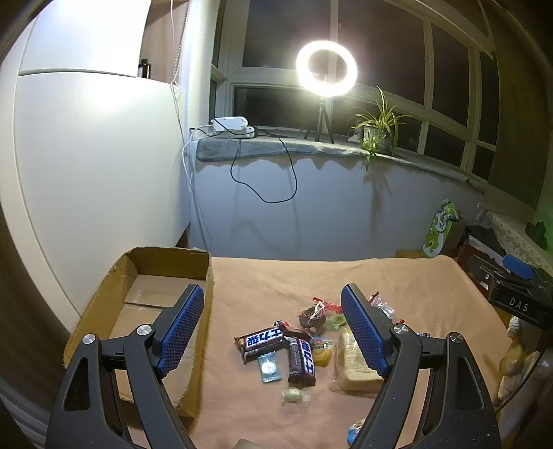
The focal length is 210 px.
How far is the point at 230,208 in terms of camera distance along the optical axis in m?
0.807

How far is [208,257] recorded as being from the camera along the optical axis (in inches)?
13.28

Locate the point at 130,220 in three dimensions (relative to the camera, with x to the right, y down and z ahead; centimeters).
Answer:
(-31.3, -2.0, 39.5)

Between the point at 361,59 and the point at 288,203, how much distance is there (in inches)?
53.16

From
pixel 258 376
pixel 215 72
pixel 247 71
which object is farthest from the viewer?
pixel 247 71

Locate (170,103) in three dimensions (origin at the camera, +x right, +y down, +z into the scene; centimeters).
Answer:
(-30.2, -37.1, 49.3)

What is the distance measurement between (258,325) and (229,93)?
141.9cm

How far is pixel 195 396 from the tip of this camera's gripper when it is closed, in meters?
0.175

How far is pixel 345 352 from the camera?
23.3cm

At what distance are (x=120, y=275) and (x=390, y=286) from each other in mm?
505

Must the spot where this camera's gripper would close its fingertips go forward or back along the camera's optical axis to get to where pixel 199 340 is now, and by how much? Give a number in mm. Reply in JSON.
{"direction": "forward", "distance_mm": 84}

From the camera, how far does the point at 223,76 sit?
106.2 cm

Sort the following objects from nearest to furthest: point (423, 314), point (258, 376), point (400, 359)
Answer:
point (400, 359), point (258, 376), point (423, 314)

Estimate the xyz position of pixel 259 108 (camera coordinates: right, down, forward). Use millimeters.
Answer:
(-92, -842, 1313)

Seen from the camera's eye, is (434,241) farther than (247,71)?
No

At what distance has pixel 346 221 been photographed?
33.41 inches

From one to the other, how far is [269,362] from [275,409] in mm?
67

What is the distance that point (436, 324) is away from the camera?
0.892 ft

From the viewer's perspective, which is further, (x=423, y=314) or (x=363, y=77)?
(x=363, y=77)

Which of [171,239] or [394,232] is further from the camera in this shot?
[394,232]

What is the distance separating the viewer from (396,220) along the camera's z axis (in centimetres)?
85.2

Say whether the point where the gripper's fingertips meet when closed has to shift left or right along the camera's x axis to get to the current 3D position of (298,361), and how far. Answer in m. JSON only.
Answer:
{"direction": "right", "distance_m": 0.032}

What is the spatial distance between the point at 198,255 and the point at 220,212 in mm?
494

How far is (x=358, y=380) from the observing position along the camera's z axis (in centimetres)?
19.0

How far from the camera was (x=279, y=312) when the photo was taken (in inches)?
12.52

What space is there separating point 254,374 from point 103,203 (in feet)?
1.212

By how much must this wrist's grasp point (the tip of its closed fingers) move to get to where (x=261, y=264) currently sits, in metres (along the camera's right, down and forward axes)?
(-0.022, 0.035, 0.287)
